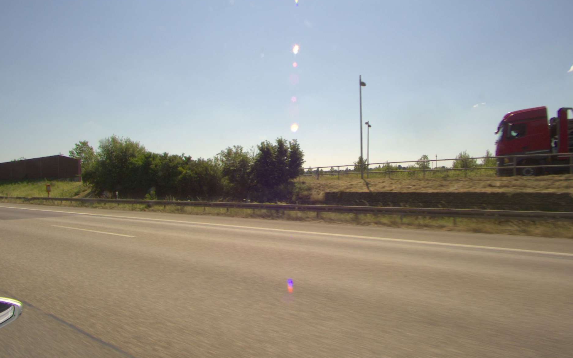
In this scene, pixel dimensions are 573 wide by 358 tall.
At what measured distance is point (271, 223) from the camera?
13523 millimetres

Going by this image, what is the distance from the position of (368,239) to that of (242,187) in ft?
48.8

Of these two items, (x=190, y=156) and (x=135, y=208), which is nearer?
(x=135, y=208)

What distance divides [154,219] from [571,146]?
69.6 feet

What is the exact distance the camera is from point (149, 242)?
865cm

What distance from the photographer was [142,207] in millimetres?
22204

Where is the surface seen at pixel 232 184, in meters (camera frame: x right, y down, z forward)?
(-4.23, 0.45, 23.62)

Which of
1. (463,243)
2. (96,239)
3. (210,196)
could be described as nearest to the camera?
(463,243)

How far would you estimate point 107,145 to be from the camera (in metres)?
32.1

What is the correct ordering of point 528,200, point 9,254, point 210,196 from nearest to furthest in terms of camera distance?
point 9,254
point 528,200
point 210,196

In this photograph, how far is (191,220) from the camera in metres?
14.9

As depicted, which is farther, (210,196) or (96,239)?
(210,196)

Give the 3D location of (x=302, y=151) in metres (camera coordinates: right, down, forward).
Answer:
(1.10, -1.85, 21.17)

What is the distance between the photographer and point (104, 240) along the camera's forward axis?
9.10 metres

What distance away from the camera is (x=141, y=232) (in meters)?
10.7

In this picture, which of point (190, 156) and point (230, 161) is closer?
point (230, 161)

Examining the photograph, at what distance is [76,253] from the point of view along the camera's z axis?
718 centimetres

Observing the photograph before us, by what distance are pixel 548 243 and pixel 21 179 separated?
66852mm

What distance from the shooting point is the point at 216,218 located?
15820mm

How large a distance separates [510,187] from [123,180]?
30748mm

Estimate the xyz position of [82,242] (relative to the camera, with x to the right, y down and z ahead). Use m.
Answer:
(-5.89, 1.75, 8.73)

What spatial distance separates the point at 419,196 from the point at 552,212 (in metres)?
5.06

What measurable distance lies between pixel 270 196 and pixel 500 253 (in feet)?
46.8
